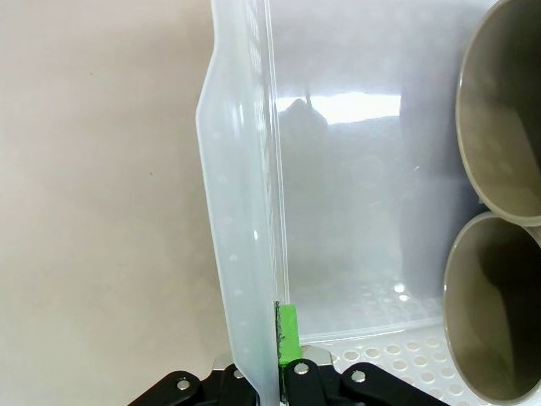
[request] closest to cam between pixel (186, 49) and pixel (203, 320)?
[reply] Going with pixel (186, 49).
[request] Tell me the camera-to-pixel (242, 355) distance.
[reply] The camera is 8.9 cm from pixel (242, 355).
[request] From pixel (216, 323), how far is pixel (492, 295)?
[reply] That's roughly 15.2 cm.
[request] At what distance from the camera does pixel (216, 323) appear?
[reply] Around 18.7 cm.
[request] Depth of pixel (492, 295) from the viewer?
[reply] Maybe 16.6 cm.
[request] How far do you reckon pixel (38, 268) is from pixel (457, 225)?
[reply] Around 22.9 cm.
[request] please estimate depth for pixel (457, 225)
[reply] It's 18.3 cm away.
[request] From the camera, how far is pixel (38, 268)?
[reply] Roughly 16.1 cm.
